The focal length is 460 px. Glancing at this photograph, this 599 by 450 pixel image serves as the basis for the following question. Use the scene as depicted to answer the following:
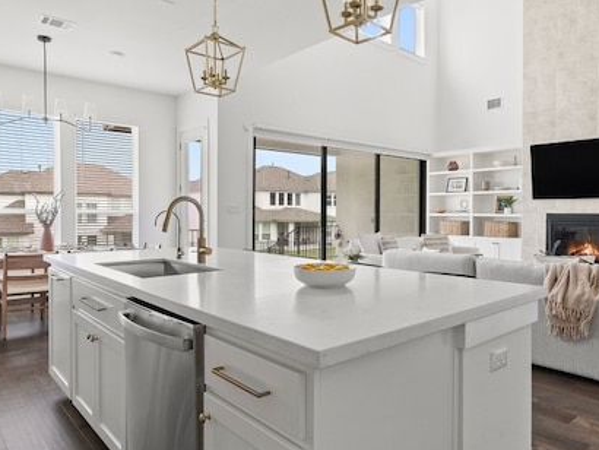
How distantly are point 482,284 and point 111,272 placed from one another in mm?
1646

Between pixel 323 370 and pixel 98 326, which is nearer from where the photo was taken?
pixel 323 370

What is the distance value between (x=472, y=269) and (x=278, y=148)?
391cm

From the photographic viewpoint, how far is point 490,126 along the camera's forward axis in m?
8.44

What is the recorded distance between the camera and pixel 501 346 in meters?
1.55

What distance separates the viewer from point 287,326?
1180mm

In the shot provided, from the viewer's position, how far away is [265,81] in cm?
635

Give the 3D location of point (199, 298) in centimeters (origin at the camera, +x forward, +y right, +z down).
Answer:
(155, -33, 24)

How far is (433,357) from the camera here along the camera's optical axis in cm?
132

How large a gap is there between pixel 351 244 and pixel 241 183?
1721mm

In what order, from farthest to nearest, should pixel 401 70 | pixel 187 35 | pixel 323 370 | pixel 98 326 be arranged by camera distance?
1. pixel 401 70
2. pixel 187 35
3. pixel 98 326
4. pixel 323 370

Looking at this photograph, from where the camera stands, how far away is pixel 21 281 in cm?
466

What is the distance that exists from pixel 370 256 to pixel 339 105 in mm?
2697

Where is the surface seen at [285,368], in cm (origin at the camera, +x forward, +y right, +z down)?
(110, -3, 34)

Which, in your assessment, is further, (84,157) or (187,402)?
(84,157)

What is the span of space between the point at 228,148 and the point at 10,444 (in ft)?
13.9

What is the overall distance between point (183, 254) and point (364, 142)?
5410mm

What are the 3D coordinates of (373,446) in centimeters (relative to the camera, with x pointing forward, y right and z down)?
(117, 19, 55)

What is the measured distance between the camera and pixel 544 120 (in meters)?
7.27

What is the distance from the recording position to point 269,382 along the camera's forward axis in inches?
45.1

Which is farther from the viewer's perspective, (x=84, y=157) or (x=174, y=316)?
(x=84, y=157)

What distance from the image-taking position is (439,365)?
1.34m

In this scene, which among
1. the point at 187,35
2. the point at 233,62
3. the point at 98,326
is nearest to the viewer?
the point at 98,326
